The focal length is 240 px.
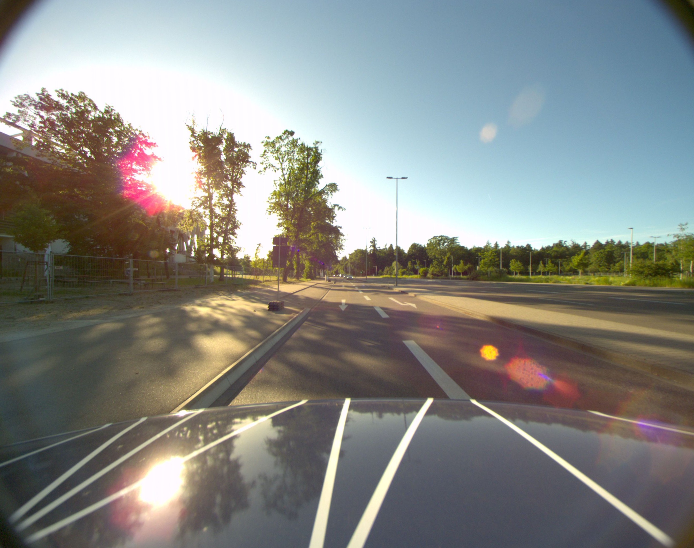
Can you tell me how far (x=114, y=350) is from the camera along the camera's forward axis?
192 inches

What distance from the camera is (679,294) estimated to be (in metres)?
14.8

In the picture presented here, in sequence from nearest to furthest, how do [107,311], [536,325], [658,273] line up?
1. [536,325]
2. [107,311]
3. [658,273]

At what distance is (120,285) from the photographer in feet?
66.9

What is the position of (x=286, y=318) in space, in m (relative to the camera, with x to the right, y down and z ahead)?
(-2.19, 1.48, 8.67)

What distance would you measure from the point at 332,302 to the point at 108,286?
61.2ft

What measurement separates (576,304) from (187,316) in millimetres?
16509

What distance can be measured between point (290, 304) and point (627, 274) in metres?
30.7

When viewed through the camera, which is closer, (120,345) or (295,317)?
(120,345)

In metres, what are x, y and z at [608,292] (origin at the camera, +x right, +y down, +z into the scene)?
(18.38, 1.09, 17.19)

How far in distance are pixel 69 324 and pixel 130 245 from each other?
23.7 m

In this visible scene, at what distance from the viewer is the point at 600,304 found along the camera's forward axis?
36.3 ft

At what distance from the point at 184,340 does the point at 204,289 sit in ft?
53.4

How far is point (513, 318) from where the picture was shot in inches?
302

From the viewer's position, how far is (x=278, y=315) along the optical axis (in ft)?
30.7

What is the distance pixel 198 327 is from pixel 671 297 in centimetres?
2290

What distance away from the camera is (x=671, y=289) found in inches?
709

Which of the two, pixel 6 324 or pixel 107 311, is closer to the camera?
pixel 6 324

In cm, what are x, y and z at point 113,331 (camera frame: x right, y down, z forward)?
(-613, 143, 636)

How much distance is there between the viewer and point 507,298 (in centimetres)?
1453

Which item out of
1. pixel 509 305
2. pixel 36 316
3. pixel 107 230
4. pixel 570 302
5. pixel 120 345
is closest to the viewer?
pixel 120 345

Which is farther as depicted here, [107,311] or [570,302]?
[570,302]

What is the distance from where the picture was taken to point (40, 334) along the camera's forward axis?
5889 mm
